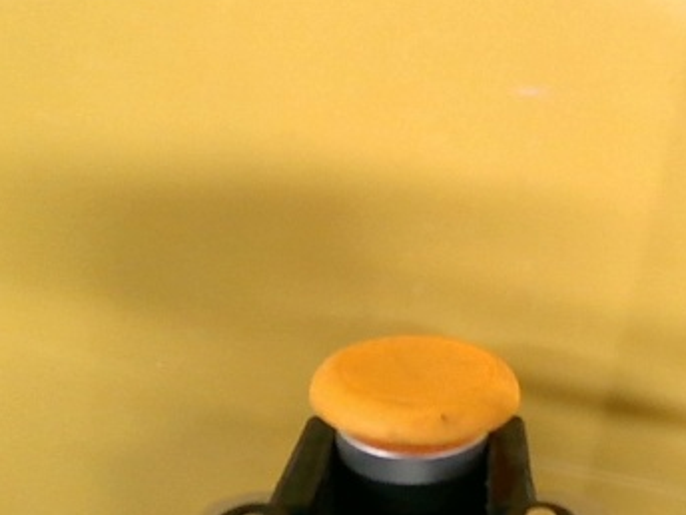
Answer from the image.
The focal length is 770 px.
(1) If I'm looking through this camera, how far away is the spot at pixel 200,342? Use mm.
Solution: About 204 mm from the camera.
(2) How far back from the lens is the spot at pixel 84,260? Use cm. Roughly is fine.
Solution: Around 21 cm.
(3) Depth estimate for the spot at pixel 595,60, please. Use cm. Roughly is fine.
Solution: Its depth is about 16 cm.
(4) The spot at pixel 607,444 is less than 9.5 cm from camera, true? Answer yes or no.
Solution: No.
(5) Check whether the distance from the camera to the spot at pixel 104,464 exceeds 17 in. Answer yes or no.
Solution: No.
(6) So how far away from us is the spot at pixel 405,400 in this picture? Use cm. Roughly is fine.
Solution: It's 14 cm away.
